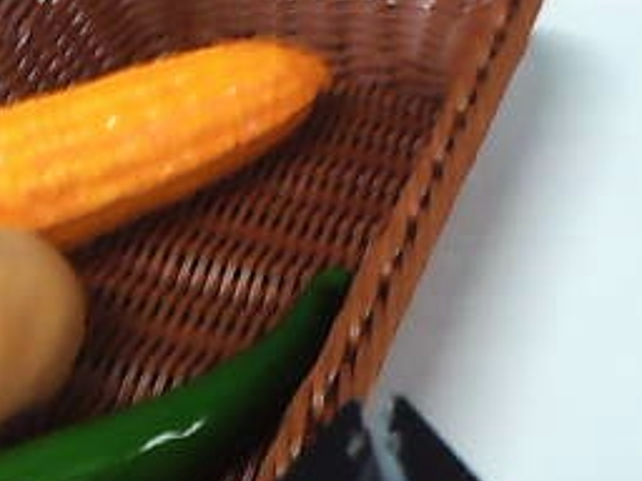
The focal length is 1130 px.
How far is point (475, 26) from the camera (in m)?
0.384
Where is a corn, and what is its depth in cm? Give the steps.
Position in the image: (68, 164)
Edge pixels: (99, 79), (139, 213)
Apparent size = √((139 - 99)² + (213 - 79)²) = 140 px
Real size ≈ 4.5 cm
Depth = focal length × real size / apparent size = 1130 × 4.5 / 140 = 36.3 cm
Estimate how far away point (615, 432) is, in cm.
32.7
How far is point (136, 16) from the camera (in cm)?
45.0
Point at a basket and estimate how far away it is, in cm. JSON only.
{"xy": [415, 3], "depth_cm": 40.6}
